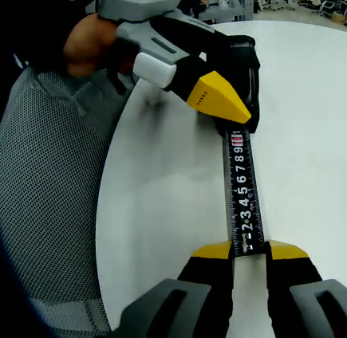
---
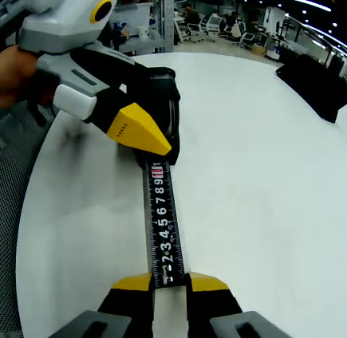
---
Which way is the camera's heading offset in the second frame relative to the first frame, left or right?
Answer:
right
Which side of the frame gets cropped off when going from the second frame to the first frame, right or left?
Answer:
right
